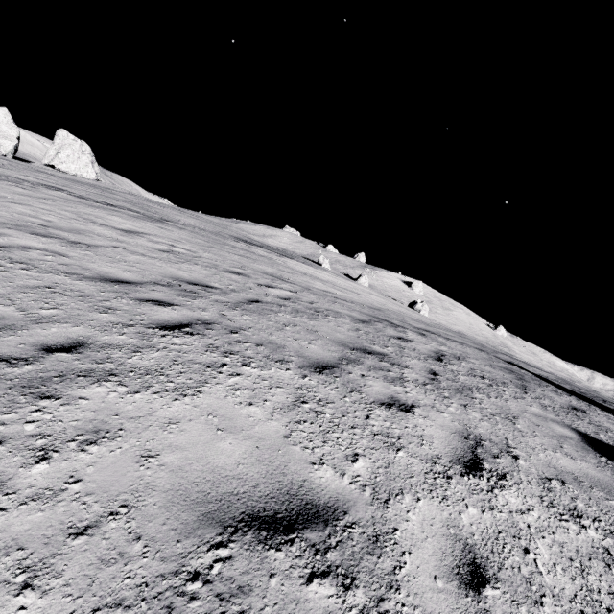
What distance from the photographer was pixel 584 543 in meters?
2.76

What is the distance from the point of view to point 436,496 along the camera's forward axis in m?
2.76

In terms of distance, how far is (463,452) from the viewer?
3527mm

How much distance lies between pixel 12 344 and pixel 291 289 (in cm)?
715

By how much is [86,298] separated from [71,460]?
3152mm

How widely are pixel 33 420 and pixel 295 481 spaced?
2.04 meters

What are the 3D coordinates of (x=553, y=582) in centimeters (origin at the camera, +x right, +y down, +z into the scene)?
(184, 206, 229)

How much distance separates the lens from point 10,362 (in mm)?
2797

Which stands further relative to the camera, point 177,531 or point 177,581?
point 177,531

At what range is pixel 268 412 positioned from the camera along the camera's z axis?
10.4 feet

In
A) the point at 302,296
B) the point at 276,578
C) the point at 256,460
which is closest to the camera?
the point at 276,578

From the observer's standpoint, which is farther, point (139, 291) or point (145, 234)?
point (145, 234)

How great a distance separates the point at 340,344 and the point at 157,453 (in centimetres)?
397

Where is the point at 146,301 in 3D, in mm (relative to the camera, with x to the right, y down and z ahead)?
(-2648, -87, 5059)

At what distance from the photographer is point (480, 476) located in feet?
10.5

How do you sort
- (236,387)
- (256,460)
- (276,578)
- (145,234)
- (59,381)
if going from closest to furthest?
1. (276,578)
2. (256,460)
3. (59,381)
4. (236,387)
5. (145,234)

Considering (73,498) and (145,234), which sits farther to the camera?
(145,234)

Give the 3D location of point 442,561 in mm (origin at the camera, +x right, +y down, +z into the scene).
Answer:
(968, 1817, 2189)

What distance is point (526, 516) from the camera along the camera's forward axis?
2857mm

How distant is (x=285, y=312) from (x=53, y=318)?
4.16 meters

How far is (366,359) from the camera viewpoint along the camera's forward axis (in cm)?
555

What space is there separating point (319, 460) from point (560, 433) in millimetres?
4863

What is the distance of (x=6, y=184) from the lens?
1177 cm
